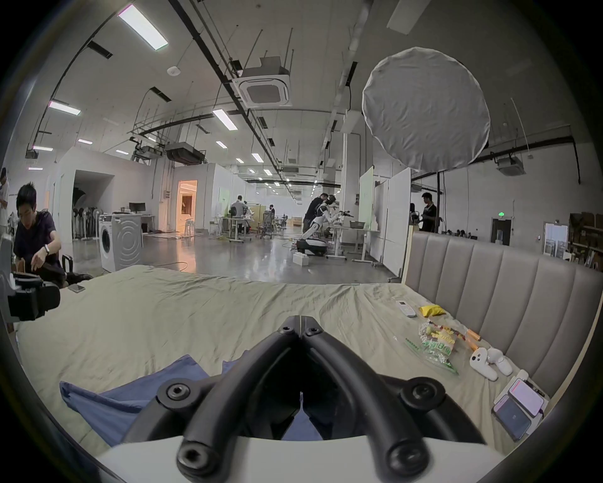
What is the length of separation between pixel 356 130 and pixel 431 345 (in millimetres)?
7024

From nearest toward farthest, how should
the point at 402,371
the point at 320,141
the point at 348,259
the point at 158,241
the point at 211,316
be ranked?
1. the point at 402,371
2. the point at 211,316
3. the point at 348,259
4. the point at 158,241
5. the point at 320,141

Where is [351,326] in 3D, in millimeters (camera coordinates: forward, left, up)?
(588, -181, -311)

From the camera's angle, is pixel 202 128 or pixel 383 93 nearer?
pixel 383 93

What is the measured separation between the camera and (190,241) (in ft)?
16.190

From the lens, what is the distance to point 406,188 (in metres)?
2.391

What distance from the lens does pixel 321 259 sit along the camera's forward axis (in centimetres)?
391.7

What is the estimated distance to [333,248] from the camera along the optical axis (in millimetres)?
4741

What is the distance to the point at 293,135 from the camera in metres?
6.827

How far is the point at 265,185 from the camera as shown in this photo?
7.388 meters

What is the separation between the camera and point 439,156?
2.726 ft

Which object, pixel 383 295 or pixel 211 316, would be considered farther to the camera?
pixel 383 295

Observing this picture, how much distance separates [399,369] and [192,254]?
424.3 centimetres

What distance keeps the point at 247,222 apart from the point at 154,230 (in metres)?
4.016

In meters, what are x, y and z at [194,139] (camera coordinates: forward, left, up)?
(5.623, 4.344, 4.157)

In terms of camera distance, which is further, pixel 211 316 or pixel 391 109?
pixel 391 109

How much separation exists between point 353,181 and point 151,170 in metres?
8.177

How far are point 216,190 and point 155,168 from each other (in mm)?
3051

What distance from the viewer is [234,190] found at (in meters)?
7.325

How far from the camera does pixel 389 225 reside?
3.094 m

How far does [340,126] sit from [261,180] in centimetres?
395.9

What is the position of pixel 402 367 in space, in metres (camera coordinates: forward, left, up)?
(0.360, -0.279, -0.348)

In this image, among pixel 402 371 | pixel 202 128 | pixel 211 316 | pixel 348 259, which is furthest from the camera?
pixel 202 128
